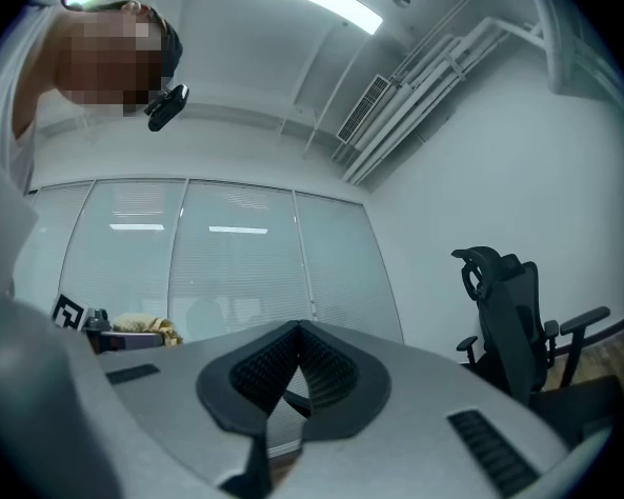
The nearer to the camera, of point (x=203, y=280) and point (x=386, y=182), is point (x=203, y=280).
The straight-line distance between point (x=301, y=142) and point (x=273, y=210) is 1.5 m.
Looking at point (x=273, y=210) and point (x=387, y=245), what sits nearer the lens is point (x=273, y=210).
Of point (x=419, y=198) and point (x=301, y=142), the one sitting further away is point (x=301, y=142).
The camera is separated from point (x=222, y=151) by 1.5 m.
